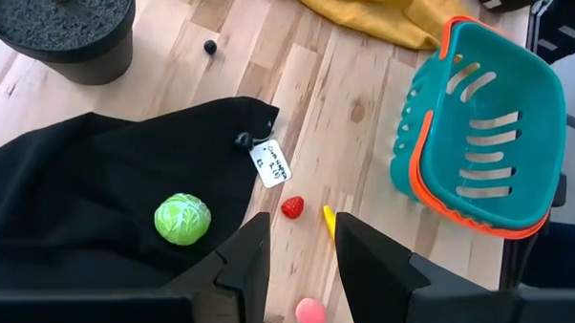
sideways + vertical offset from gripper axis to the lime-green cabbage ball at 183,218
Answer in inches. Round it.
Left by 4 inches, then down by 3 inches.
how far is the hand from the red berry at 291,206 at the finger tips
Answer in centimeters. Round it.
Approximately 23 centimeters.
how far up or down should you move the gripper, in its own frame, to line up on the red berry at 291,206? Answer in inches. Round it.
You'd move 4 inches down.
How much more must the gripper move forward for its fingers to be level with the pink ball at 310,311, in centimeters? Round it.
Approximately 16 centimeters.
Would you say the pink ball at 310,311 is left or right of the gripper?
Right.
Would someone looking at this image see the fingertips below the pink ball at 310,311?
No.
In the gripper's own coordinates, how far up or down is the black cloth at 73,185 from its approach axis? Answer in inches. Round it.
Down by 2 inches.
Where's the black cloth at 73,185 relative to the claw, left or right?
Left.
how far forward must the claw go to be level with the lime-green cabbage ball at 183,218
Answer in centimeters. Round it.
Approximately 16 centimeters.
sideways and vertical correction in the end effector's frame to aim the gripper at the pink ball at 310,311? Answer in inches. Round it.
Right by 1 inch, then down by 8 inches.
